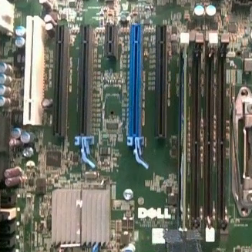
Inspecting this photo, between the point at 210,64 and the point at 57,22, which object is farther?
the point at 57,22

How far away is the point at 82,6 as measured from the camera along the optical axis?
261mm

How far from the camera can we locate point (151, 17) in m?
0.25

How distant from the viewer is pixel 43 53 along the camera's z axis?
10.32 inches

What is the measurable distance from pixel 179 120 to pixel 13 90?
0.14m

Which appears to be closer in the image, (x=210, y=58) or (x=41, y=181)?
(x=210, y=58)

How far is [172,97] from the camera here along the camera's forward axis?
0.25 meters

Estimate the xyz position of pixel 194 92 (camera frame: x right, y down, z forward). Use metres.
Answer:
(0.055, -0.028, 0.242)

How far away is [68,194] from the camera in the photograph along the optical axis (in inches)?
9.73

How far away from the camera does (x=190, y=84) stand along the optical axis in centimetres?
24.3

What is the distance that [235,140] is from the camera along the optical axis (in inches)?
9.22

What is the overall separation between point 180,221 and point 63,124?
121 mm

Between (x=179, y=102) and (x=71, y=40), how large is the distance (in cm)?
10.5

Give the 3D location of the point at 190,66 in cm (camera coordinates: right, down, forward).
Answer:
(5.3, -4.9, 24.3)

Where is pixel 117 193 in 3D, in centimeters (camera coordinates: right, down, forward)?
(-0.6, 5.5, 25.1)

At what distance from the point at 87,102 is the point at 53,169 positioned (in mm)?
63

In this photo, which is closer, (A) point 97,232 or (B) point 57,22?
(A) point 97,232

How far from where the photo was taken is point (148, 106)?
250 millimetres

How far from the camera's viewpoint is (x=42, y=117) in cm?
26.2

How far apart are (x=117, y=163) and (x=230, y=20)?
0.15 m

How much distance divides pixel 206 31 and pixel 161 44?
0.04 m
